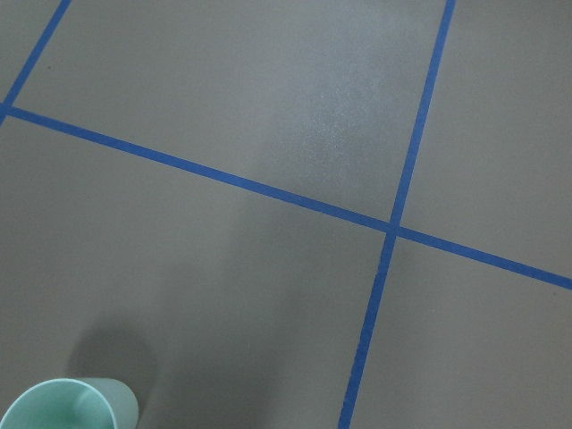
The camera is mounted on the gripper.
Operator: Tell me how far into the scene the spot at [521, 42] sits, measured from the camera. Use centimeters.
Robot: 45.6 cm
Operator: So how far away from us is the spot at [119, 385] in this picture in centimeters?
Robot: 33.0 cm
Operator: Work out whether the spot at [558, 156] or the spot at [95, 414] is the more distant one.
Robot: The spot at [558, 156]
